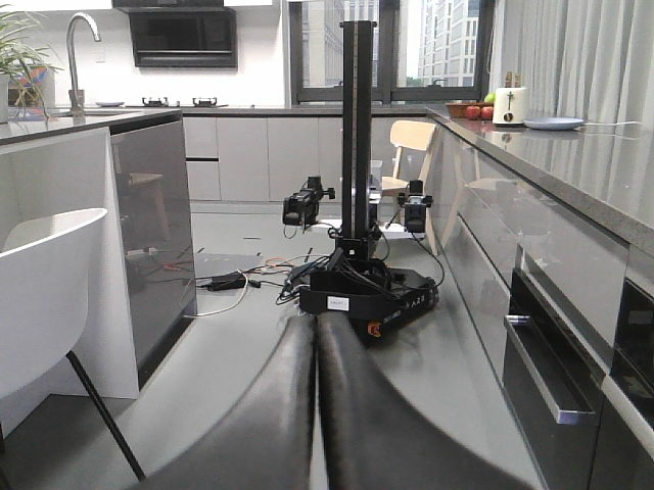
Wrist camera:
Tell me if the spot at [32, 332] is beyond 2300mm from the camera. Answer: no
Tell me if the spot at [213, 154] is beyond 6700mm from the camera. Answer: no
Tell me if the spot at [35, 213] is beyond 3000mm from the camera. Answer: no
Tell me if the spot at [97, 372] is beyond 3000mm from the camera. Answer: no
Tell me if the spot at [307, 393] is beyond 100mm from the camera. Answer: no
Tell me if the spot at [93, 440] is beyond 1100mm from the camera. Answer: yes
